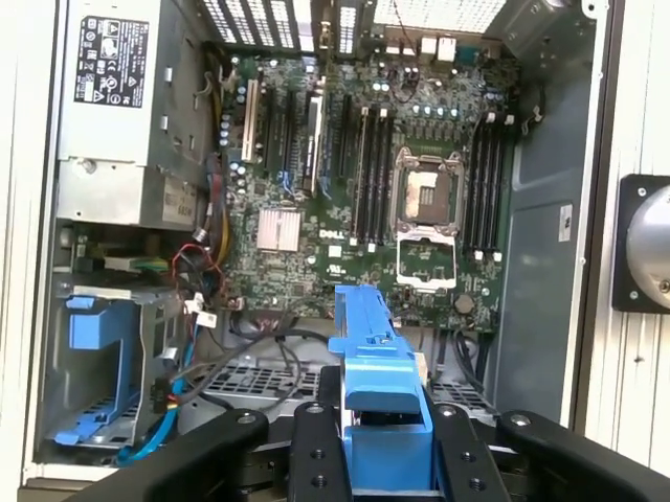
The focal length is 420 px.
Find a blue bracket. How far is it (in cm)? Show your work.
Location: (382, 381)
Opposite edges: (344, 393), (421, 381)
Span in pixels = sqrt((421 - 344)**2 + (393 - 381)**2) = 78 px
Physical span ~ 2.1 cm
Depth = focal length * physical span / span in pixels = 420 * 2.1 / 78 = 11.3 cm
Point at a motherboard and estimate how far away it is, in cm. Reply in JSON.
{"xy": [371, 166], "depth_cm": 45.4}
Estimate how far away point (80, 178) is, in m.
0.308
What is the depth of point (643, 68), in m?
0.485
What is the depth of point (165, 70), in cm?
32.4
